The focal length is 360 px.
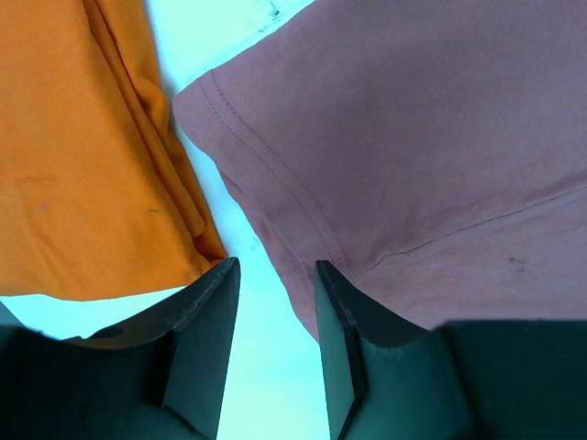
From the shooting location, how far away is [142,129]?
0.497ft

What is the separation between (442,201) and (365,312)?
9.1 cm

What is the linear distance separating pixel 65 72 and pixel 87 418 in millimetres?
142

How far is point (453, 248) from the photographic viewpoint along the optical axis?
0.550 feet

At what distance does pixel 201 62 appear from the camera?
0.153 meters

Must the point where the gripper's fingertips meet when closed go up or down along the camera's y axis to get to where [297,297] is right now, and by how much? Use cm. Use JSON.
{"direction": "down", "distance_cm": 2.3}

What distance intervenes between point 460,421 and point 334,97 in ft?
0.441

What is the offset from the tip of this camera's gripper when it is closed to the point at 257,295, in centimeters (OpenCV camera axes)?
(-1.4, 2.5, 6.3)

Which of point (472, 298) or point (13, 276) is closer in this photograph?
point (472, 298)

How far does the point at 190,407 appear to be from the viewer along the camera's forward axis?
78mm

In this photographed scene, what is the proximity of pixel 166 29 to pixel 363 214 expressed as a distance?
0.118 m

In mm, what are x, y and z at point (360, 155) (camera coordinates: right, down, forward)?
(31, -31, 157)

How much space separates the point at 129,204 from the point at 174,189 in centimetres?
2.1

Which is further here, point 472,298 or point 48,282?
point 48,282

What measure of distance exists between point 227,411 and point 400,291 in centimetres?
18.2

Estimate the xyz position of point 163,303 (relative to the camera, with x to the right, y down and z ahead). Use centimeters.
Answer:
(-3.4, 2.1, 9.5)

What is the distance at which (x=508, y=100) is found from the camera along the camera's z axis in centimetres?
13.4

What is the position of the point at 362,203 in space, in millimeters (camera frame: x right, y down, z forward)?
(34, -10, 168)

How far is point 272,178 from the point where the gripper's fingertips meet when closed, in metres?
0.045

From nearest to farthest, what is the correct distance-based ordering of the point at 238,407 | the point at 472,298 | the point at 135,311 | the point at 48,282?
the point at 472,298, the point at 48,282, the point at 135,311, the point at 238,407

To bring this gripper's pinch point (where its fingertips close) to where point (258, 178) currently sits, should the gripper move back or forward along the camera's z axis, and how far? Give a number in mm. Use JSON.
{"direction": "forward", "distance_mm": 23}

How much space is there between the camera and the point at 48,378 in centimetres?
3.7

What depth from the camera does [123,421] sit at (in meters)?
0.053

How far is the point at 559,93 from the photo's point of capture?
129 millimetres

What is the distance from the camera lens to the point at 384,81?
140 millimetres

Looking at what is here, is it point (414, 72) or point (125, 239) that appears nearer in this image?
point (414, 72)

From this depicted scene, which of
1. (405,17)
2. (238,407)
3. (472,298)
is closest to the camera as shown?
(405,17)
